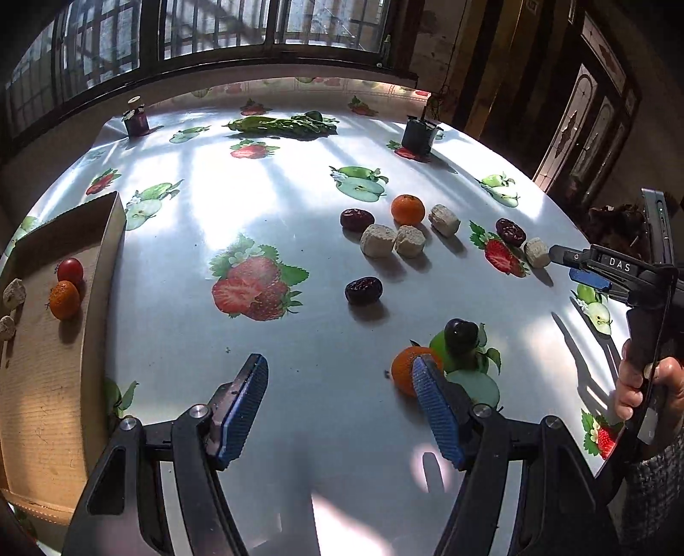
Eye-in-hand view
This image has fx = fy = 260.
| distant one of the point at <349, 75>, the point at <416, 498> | The point at <349, 75>. |
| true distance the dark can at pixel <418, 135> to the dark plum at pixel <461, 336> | 376 millimeters. |
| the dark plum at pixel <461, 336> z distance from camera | 164 millimeters. |
